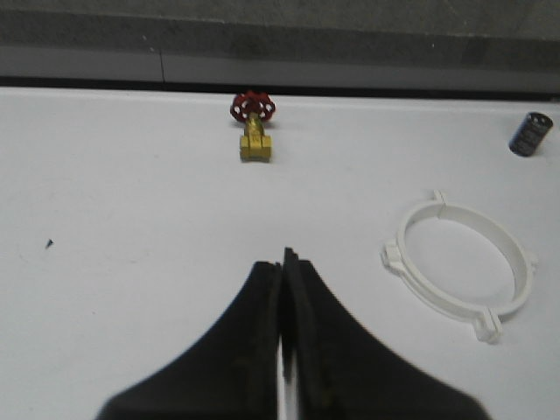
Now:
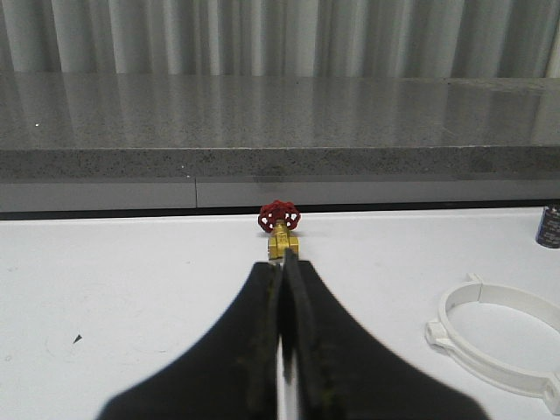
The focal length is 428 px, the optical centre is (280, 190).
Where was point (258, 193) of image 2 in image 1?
[231, 70]
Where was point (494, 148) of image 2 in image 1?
[495, 39]
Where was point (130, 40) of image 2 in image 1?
out of view
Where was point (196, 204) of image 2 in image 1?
[163, 78]
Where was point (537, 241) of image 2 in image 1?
[510, 147]
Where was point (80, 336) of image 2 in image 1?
[51, 241]
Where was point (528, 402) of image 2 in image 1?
[459, 324]
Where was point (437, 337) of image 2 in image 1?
[392, 260]
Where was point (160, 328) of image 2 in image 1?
[131, 236]
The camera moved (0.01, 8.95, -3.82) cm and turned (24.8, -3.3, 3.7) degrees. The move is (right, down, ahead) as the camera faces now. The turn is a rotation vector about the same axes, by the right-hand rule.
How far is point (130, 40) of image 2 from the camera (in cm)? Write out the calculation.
In image 1: out of view, so can't triangulate
Estimated depth ~ 102.4 cm
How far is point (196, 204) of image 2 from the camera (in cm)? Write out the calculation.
In image 1: (163, 78)
Lens distortion: small
Without the rotation = (163, 78) rotated by (-24.8, 3.3, -3.7) degrees = (190, 273)
Disparity in y = 273 - 204 = 69 px
Pixels from centre = 273 - 190 = 83 px
Depth = (focal length * move down - pixels from centre * move ahead) / disparity = (428 * 8.95 - 83 * (-3.82)) / 69 = (3830.6 - (-317.06)) / 69 = 4147.66 / 69 = 60.1 cm
